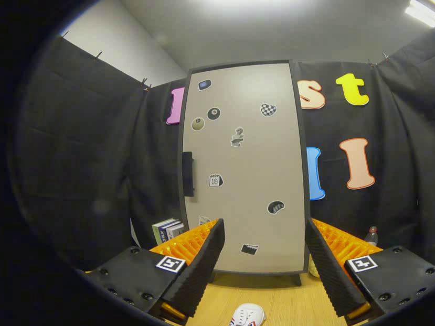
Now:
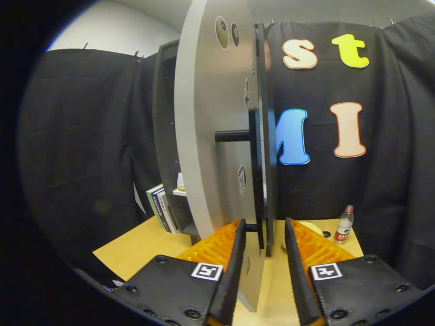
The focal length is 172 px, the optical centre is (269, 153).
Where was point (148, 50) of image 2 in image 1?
[155, 79]
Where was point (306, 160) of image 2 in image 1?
[322, 195]
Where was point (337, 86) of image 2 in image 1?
[343, 124]
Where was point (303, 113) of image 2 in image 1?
[317, 151]
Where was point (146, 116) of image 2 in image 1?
[151, 147]
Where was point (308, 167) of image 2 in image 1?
[324, 201]
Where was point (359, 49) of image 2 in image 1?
[359, 87]
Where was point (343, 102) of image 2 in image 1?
[350, 139]
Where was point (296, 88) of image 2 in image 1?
[309, 127]
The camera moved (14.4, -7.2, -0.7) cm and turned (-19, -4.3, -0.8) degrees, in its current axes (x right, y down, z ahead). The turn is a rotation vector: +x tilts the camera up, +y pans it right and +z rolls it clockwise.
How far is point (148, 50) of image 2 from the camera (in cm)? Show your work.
In image 1: (155, 79)
Lens distortion: too large to triangulate
Estimated depth: about 115.0 cm
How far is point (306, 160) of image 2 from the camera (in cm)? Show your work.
In image 1: (322, 195)
Lens distortion: too large to triangulate
Estimated depth: about 86.1 cm
